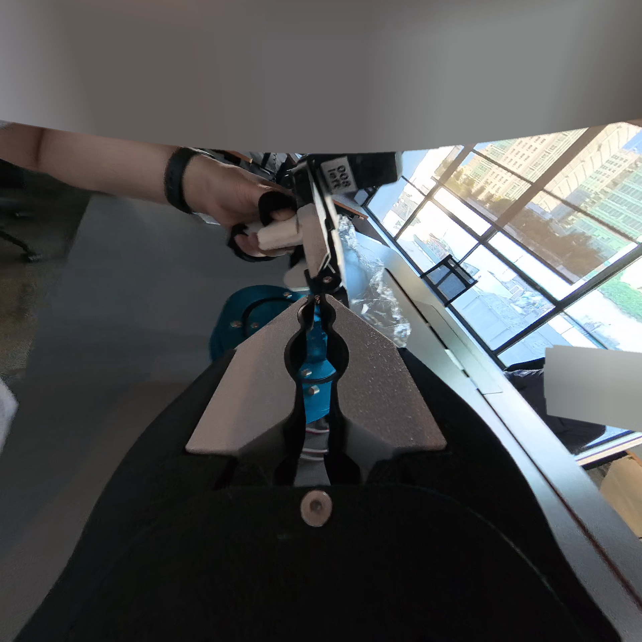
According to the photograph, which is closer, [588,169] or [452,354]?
[452,354]

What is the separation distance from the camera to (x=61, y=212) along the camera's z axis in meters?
1.781

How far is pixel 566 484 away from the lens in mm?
432

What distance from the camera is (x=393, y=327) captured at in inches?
19.04

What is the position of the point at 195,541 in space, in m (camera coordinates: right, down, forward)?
(-0.021, 0.038, 0.046)

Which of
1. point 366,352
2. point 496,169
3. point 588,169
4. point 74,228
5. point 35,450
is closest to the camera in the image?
point 366,352

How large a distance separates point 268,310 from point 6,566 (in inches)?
7.22

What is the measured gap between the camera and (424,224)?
14.097 feet

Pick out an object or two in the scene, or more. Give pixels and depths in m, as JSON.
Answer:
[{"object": "black wristband", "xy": [177, 180], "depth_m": 0.267}, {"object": "blue bracket", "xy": [316, 354], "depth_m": 0.190}]

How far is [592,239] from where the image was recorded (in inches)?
107.41

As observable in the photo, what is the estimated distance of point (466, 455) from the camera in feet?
0.206

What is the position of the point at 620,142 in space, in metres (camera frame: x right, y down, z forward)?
(2.937, -1.744, 2.639)

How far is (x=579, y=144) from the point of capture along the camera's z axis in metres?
2.885

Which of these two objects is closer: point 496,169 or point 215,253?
point 215,253

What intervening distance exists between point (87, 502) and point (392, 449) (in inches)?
7.16

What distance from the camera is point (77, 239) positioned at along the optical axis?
26.6 cm

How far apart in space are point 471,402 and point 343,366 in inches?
17.86

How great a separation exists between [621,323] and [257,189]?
366.0cm
